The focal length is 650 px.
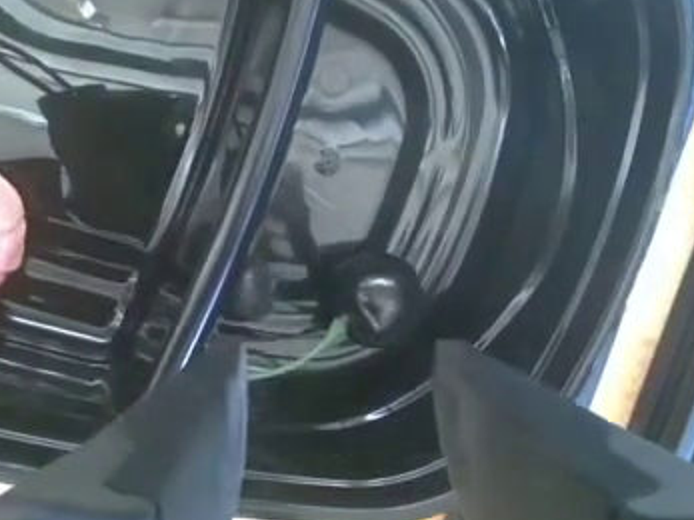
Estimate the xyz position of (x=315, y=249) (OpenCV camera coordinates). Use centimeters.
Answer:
(-0.9, -0.3, 17.4)

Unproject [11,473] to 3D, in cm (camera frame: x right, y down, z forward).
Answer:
(-6.5, 4.2, 12.0)

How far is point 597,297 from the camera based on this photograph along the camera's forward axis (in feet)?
0.52

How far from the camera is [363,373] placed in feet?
0.58

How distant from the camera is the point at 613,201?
160 millimetres

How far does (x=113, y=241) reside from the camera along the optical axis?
16.1 centimetres

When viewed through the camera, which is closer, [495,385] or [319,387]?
[495,385]

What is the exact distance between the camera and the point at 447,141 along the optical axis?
0.582ft

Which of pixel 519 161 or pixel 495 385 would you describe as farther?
pixel 519 161

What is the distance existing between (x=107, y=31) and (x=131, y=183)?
3.7 cm

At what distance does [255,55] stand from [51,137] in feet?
0.18

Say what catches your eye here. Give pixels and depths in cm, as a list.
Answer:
- tray (587, 149): 16.4 cm

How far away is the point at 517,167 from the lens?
17.5cm

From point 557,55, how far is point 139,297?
0.12m

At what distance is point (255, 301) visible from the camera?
172 mm

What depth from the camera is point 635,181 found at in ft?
0.52

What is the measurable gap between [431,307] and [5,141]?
0.389 feet
